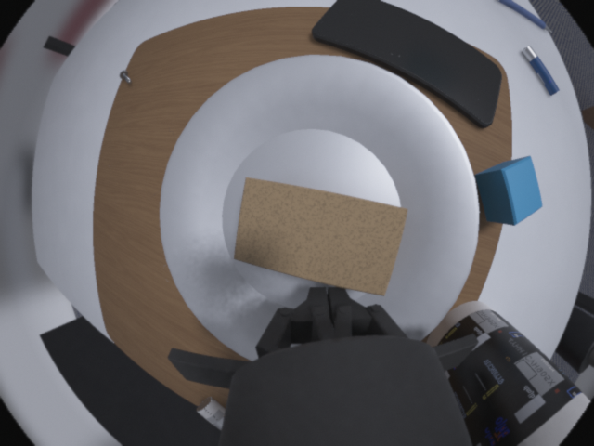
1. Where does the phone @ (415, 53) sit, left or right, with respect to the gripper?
Right
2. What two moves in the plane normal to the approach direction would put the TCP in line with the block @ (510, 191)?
98 mm right, then 69 mm up
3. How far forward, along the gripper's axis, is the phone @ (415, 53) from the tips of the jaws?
52 mm
